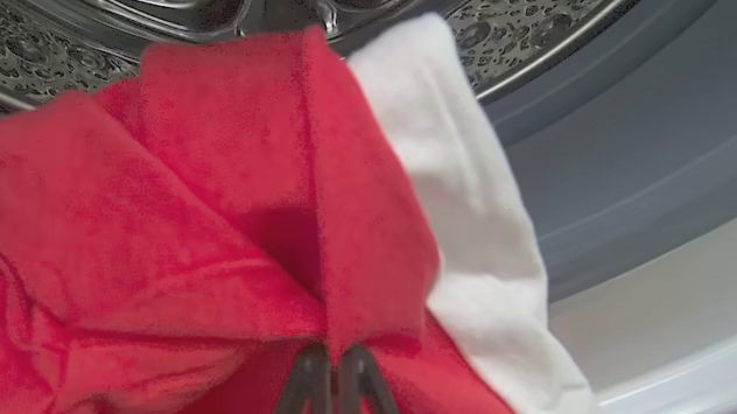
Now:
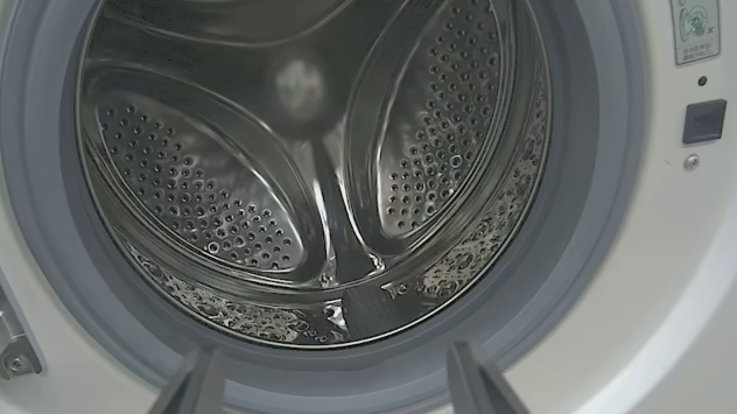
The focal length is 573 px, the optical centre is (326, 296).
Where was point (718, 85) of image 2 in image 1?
out of view
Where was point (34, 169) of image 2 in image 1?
out of view
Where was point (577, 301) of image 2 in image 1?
out of view
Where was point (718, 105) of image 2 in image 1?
out of view
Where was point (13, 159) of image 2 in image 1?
out of view
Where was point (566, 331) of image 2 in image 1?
out of view
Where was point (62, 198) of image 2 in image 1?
out of view
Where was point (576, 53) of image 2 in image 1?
out of view
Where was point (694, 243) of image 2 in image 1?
out of view
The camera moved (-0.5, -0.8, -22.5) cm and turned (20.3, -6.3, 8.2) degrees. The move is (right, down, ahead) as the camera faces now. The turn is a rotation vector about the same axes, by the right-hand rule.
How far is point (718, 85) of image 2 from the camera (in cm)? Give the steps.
Same point in image 1: out of view, so can't triangulate
Depth by eye: about 29.4 cm
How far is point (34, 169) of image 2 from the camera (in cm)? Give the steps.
Same point in image 1: out of view, so can't triangulate
Depth by eye: about 28.8 cm
